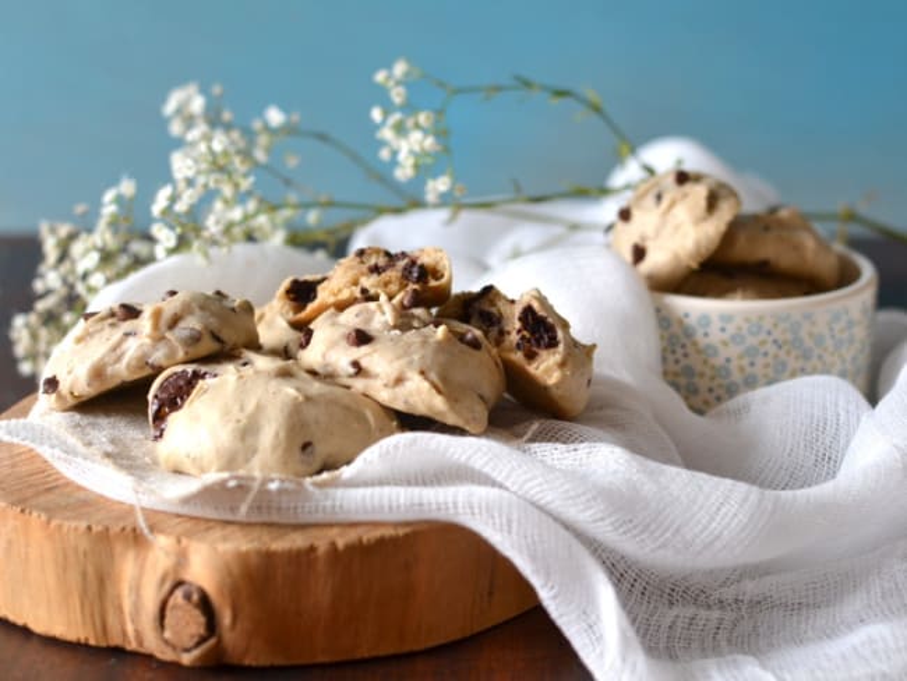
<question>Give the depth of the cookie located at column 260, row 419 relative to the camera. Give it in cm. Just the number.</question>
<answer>52.4</answer>
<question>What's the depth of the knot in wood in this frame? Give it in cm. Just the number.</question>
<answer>50.6</answer>
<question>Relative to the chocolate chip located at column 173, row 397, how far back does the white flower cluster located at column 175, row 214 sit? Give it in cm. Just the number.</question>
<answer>14.5</answer>
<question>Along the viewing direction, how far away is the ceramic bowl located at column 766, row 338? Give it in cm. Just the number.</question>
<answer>66.2</answer>
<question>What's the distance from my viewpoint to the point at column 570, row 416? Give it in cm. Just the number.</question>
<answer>57.7</answer>
